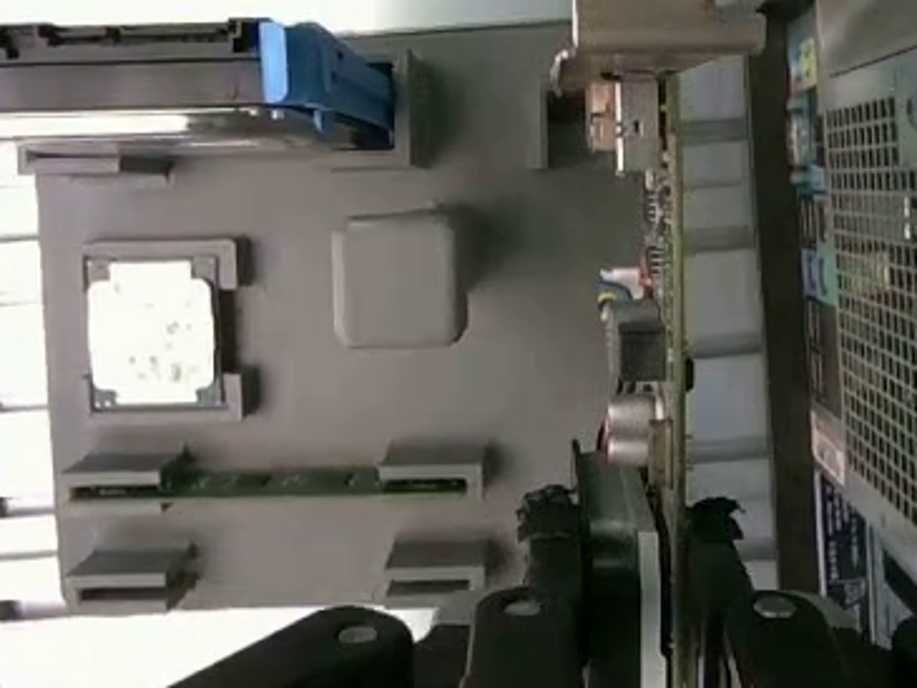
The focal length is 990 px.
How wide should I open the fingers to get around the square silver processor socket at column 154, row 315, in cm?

I'd say 4.8 cm.

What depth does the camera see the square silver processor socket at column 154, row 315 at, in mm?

341 mm from the camera.

